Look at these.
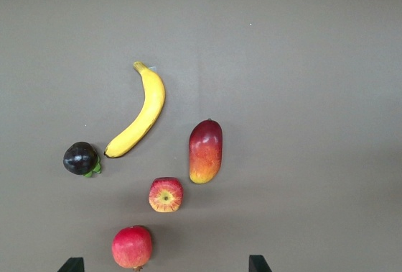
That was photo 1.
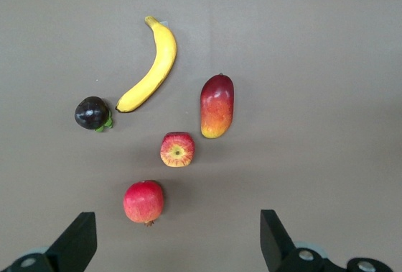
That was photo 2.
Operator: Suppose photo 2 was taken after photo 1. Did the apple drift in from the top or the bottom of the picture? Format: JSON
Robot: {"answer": "the bottom"}
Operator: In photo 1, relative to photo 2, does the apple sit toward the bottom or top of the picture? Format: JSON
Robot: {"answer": "bottom"}
